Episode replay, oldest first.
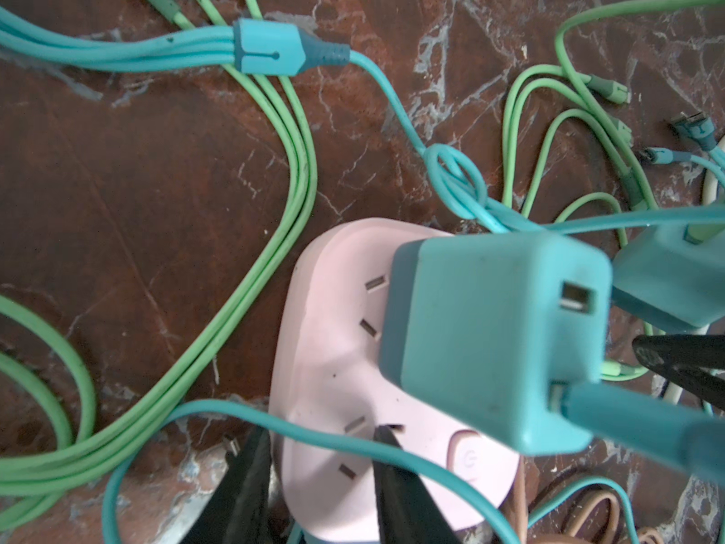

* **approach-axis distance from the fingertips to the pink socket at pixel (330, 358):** 0.4 inches
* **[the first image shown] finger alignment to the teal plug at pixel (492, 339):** Right by 1.4 inches, then up by 1.9 inches
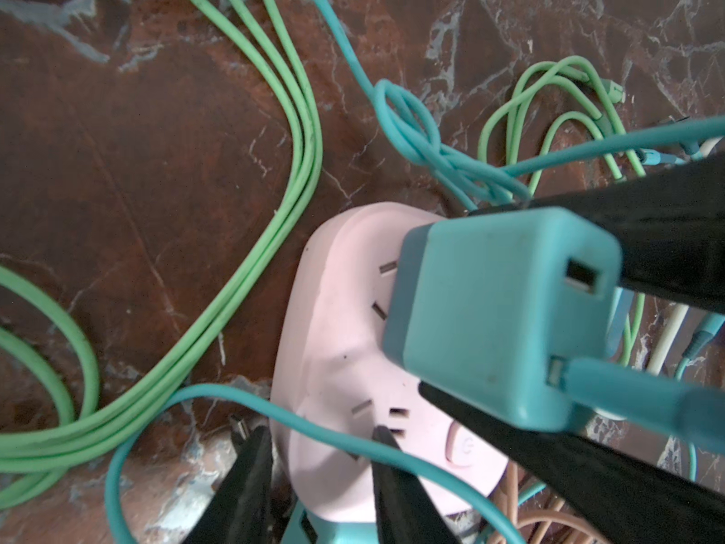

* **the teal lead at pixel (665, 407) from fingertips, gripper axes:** Right by 2.0 inches, then up by 2.0 inches, then back by 1.2 inches
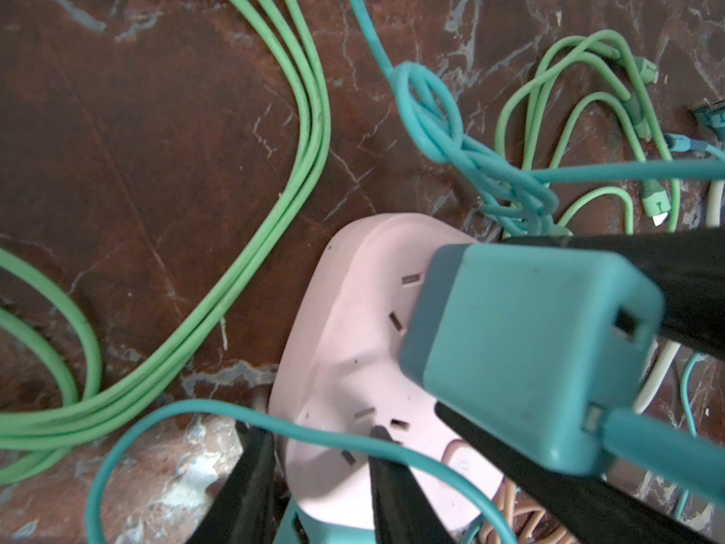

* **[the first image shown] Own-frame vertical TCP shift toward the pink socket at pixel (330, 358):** Up
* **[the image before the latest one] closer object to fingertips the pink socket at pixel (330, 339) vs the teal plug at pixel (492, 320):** The pink socket
